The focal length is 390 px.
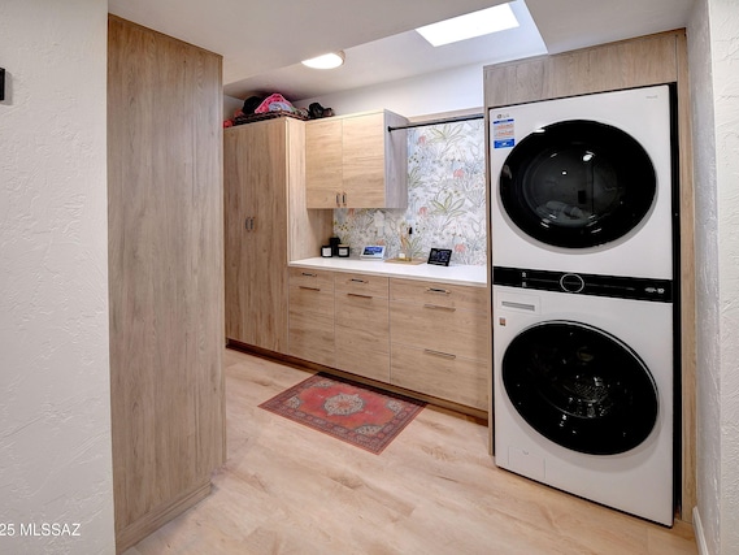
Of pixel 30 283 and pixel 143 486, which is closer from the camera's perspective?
pixel 30 283

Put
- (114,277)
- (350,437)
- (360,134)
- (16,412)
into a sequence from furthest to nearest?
(360,134), (350,437), (114,277), (16,412)

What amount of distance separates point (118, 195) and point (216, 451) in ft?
4.14

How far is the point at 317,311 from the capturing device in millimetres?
3267

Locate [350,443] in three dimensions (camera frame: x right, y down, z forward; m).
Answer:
(-0.11, 0.99, 2.34)

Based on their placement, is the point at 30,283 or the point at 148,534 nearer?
the point at 30,283

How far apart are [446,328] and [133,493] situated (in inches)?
72.7

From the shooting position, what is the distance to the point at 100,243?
126 cm

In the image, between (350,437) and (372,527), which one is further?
(350,437)

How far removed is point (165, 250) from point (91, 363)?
59 cm

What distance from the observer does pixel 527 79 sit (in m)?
1.85

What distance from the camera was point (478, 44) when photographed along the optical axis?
2.64 metres

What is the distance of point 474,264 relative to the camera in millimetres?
3110

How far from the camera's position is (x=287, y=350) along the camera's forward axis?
3481mm

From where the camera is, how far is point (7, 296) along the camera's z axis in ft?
3.52

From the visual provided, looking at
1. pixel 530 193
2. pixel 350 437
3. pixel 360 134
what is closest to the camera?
pixel 530 193

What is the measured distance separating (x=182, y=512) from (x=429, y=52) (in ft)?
10.2

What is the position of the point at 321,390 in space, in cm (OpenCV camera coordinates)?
(-37, 87, 305)

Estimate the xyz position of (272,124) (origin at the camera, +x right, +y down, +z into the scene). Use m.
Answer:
(-0.83, -1.31, 3.40)

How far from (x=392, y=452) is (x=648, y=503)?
4.02ft

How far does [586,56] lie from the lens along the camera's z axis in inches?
67.4

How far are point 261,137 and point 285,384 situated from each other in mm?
2109

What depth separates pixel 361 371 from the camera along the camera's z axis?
3.05 metres
